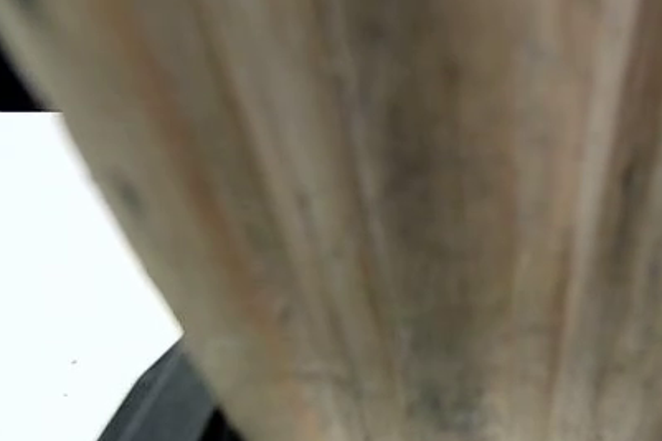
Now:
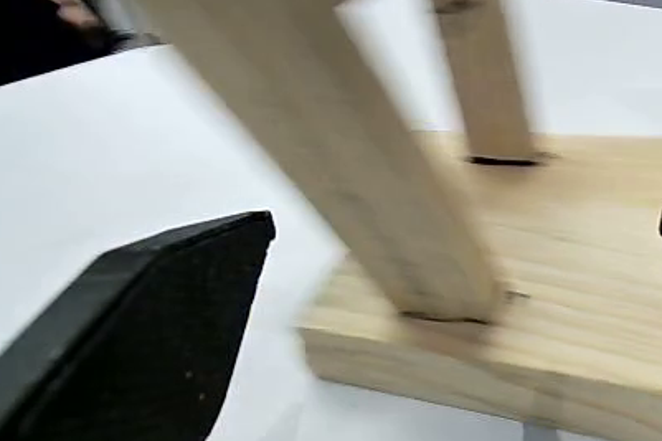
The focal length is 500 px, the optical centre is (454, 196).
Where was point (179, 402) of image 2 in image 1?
on the gripper
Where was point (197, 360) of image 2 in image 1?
on the gripper
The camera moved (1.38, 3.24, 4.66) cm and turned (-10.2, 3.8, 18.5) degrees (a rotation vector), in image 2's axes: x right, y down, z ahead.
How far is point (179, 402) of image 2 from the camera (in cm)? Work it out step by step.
Same point in image 1: it moves with the camera, so can't triangulate
Estimated depth ~ 7.1 cm
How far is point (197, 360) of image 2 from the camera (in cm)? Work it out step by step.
Same point in image 1: it moves with the camera, so can't triangulate
Estimated depth ~ 7.5 cm
